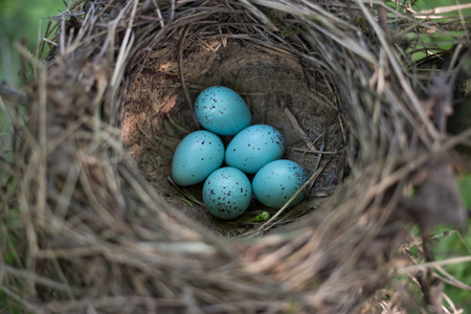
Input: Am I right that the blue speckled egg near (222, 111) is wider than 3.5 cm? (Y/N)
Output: N
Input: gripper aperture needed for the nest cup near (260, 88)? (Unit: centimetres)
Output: 9.6 cm
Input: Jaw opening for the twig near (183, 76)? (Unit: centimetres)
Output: 0.2 cm
